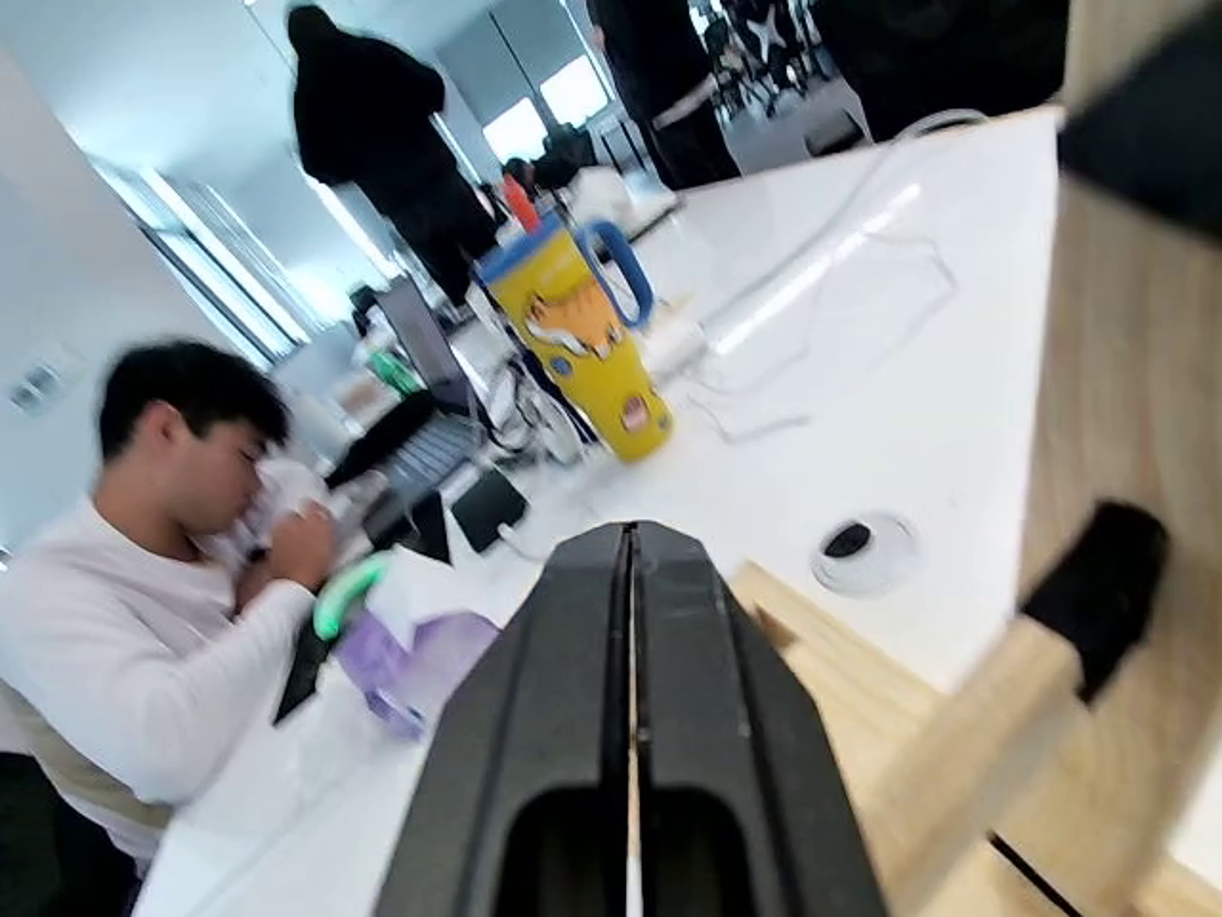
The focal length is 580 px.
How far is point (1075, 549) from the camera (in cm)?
9.9
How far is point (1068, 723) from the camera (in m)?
0.100
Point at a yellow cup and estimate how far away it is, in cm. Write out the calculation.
Location: (545, 281)
Endpoints: (535, 232), (671, 430)
Apparent span = √((671 - 535)² + (430 - 232)²) = 240 px
Physical span ≈ 21.1 cm
Distance = focal length × physical span / apparent span = 580 × 21.1 / 240 = 51.0 cm
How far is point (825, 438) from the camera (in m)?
0.417
